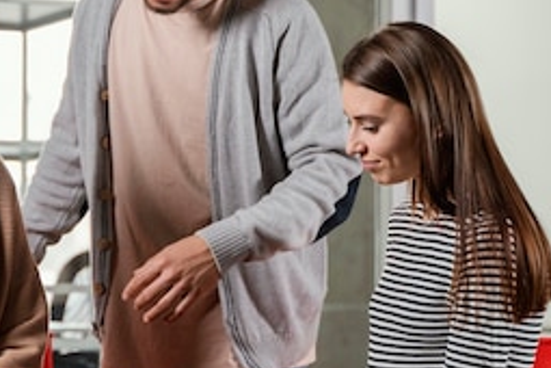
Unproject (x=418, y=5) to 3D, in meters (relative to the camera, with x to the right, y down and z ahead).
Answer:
(0.38, -0.47, 5.01)

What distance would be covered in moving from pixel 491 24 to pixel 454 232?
2671 millimetres

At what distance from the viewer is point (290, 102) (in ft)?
11.9

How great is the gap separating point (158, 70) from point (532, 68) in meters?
1.82

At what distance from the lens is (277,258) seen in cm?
377

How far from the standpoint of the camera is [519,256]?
99.0 inches

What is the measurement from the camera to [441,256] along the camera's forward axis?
257 centimetres

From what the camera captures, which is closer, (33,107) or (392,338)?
(392,338)

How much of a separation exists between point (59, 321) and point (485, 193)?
226 cm

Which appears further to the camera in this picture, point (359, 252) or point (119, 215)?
point (359, 252)

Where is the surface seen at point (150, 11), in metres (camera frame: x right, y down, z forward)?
(-0.25, -0.34, 3.69)

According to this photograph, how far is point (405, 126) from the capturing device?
2.70m

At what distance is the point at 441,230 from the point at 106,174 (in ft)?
4.00

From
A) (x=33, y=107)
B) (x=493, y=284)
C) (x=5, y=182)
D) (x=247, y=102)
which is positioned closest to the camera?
(x=493, y=284)

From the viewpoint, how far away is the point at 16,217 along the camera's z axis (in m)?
2.95

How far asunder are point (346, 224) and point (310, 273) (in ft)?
3.04

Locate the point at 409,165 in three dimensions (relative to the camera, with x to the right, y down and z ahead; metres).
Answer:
(0.19, -0.03, 2.71)

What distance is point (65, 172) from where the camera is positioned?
3.75 meters

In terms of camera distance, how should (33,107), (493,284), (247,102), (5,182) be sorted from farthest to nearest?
(33,107) > (247,102) > (5,182) > (493,284)

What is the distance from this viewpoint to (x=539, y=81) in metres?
5.24

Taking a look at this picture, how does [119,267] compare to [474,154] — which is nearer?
[474,154]

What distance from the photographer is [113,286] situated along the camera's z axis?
3.67 meters

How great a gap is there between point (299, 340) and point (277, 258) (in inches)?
6.7
